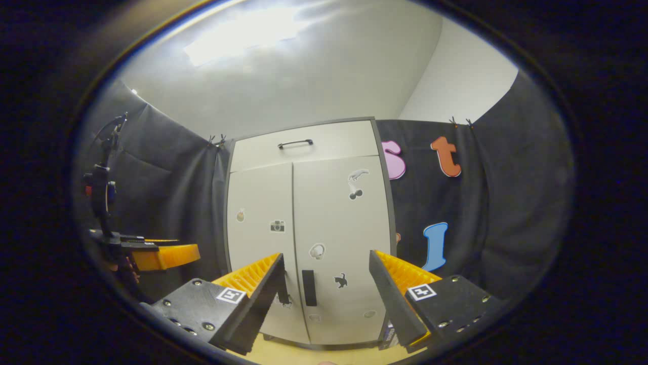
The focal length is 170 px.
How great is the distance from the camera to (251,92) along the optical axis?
1.646 m

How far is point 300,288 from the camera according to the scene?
0.371 m

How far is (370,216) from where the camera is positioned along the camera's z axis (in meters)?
0.408

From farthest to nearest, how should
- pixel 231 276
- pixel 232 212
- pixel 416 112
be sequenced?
pixel 416 112, pixel 232 212, pixel 231 276

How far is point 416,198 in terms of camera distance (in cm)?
68.3

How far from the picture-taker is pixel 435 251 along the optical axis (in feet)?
1.990

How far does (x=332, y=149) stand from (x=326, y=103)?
1939mm

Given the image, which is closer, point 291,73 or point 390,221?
point 390,221

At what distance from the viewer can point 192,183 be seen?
651mm

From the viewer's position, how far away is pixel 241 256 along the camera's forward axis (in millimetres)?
419

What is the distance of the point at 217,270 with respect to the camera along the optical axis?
60.8 centimetres

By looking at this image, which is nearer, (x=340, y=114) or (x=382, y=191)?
(x=382, y=191)

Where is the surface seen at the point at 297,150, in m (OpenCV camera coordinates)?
(-0.088, -0.129, 0.506)

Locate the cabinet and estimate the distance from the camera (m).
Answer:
[309, 228], 0.420 m

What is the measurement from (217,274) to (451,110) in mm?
2259

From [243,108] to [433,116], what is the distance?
2477 millimetres

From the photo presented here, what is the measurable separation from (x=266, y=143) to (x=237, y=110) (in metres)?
2.054

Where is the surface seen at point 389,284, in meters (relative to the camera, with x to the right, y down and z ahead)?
(0.045, 0.078, 0.087)
